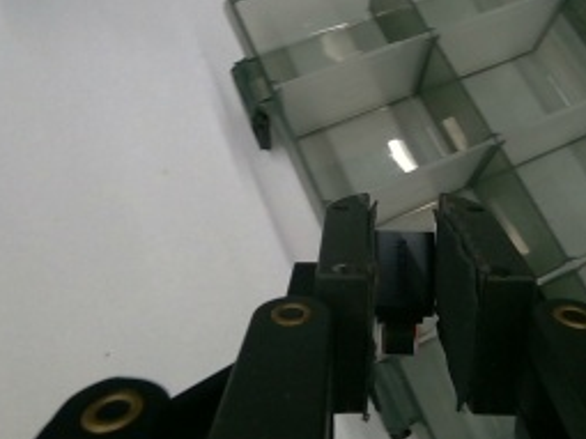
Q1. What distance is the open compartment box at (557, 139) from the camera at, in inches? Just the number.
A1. 7.4

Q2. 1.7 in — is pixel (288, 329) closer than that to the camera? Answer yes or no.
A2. No

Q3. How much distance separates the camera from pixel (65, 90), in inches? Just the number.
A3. 9.1

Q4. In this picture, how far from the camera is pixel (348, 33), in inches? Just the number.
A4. 9.0

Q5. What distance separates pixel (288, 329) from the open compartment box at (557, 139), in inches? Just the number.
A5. 6.7

